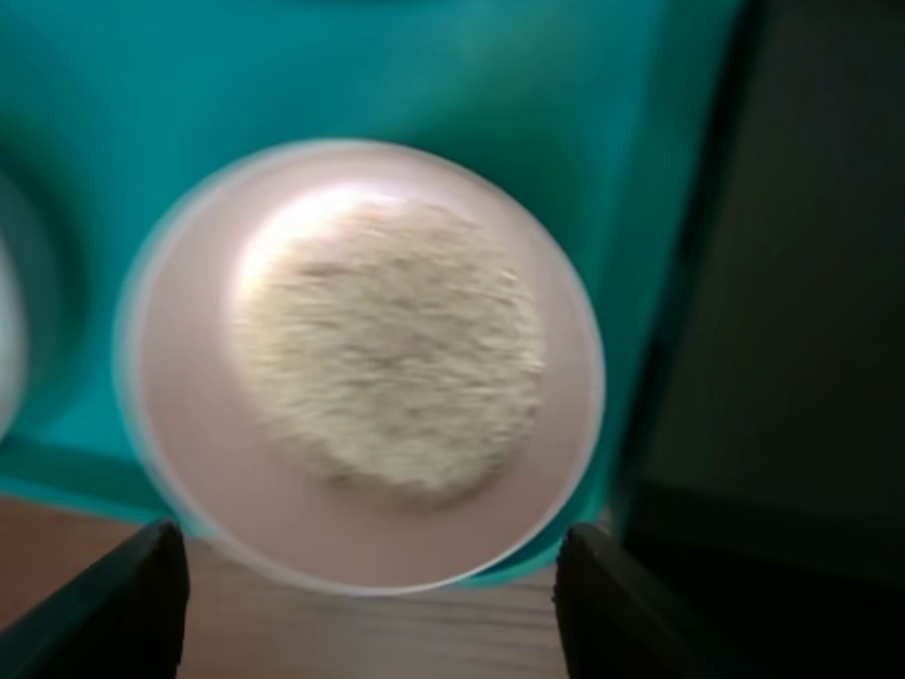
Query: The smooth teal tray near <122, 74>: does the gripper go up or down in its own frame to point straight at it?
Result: up
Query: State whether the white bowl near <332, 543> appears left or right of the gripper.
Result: left
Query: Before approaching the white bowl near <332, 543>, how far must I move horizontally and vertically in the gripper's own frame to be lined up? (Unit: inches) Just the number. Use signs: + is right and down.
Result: [-0.4, 2.7]
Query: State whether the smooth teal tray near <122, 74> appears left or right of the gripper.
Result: left
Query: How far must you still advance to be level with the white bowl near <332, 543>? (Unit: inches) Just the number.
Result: 2.9
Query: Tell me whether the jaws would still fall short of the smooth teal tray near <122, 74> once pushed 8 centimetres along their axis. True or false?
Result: true
